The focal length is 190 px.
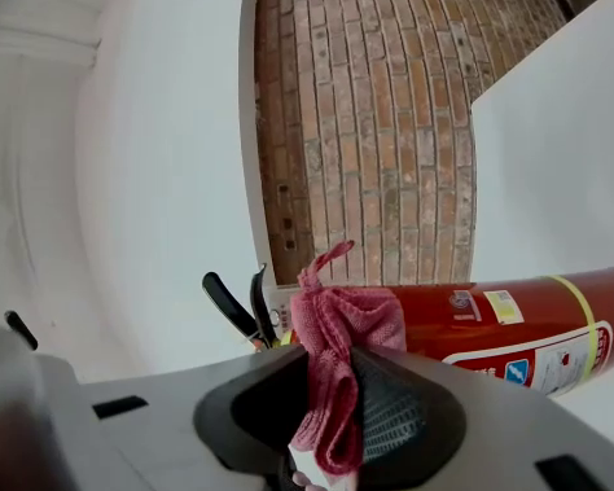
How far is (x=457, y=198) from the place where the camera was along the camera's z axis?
0.481 meters

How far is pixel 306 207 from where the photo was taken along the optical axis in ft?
2.139

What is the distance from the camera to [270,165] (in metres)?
0.654

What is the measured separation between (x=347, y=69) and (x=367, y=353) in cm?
73.7

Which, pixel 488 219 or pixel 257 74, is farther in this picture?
pixel 257 74

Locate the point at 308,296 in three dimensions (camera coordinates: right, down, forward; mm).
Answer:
(1, 28, 107)

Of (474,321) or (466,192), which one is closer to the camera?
(474,321)

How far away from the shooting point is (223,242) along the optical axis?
61.6 cm

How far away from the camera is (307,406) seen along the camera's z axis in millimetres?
91

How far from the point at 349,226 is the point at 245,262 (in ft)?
1.147

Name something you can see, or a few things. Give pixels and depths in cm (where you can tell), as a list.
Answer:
- red cylinder (533,320)
- cloth (334,341): 9.7 cm

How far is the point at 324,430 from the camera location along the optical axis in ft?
0.257

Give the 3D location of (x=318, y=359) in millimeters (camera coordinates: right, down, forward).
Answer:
(5, 61, 96)

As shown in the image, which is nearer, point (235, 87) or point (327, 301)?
point (327, 301)

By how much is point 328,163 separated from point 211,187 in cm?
37.2

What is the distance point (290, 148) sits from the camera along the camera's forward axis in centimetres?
61.6

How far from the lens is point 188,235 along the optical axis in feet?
2.157

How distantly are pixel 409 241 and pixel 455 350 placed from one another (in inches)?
20.38
